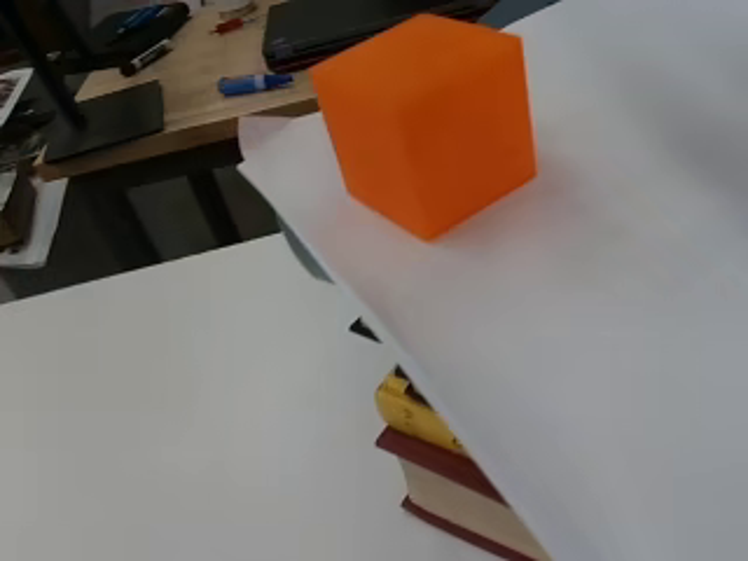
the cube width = 5.4 cm
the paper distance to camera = 15.0 cm
